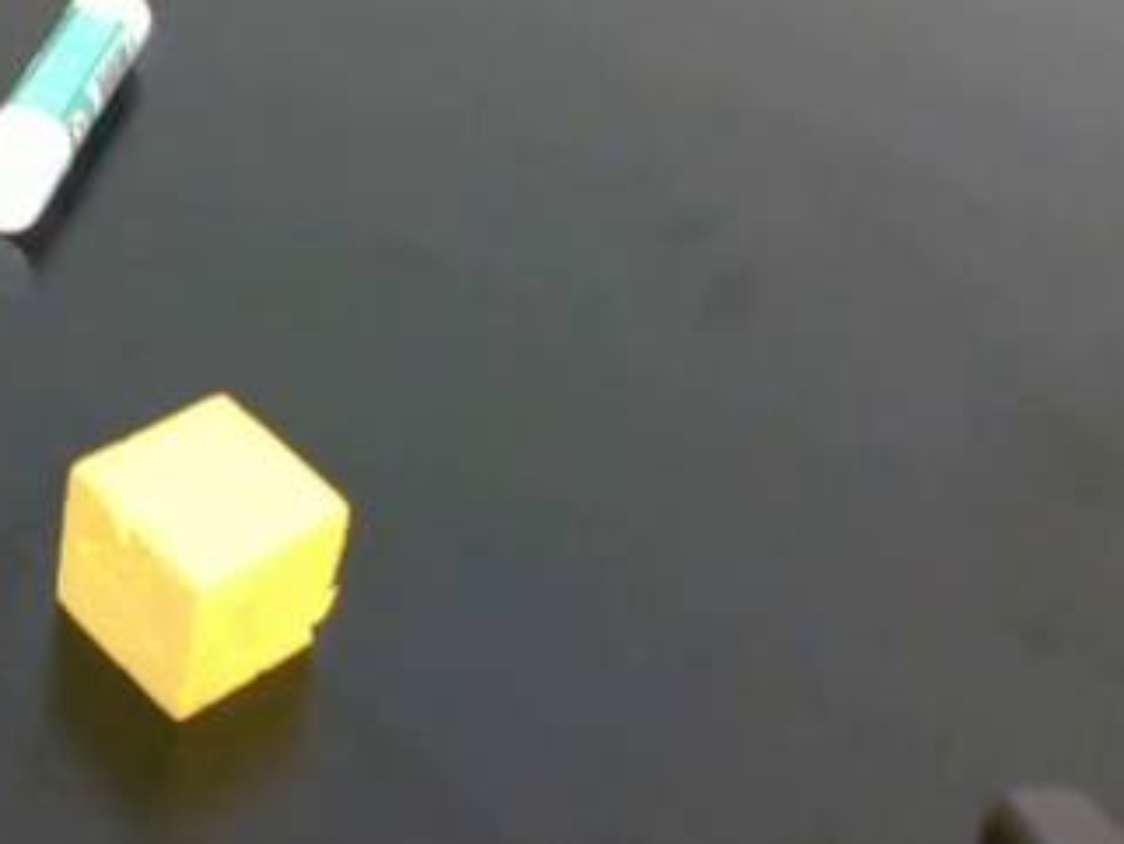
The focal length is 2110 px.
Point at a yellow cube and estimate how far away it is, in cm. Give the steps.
Position in the image: (201, 558)
Endpoints: (100, 647), (293, 453)
Size in pixels = √((293 - 100)² + (647 - 453)²) = 274 px
Actual size ≈ 5.1 cm
Distance from the camera = focal length × actual size / size in pixels = 2110 × 5.1 / 274 = 39.3 cm
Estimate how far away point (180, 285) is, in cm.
48.7
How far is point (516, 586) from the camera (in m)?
0.431
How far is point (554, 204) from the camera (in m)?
0.538
